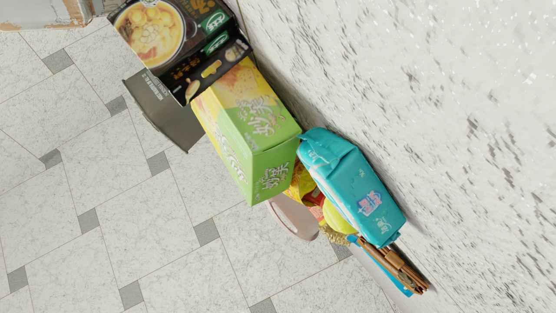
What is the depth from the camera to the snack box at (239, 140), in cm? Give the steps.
Opposite edges: (220, 78), (288, 188)
True size parallel to the image plane: about 17.9 cm
Size in the image = sqrt((288 - 220)^2 + (188 - 78)^2) = 129 px
Focal length: about 400 px
Distance = focal length * true size / size in the image = 400 * 17.9 / 129 = 55.5 cm
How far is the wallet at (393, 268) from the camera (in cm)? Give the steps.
Opposite edges: (360, 236), (423, 293)
True size parallel to the image plane: about 14.4 cm
Size in the image = sqrt((423 - 360)^2 + (293 - 236)^2) = 85 px
Distance = focal length * true size / size in the image = 400 * 14.4 / 85 = 67.8 cm
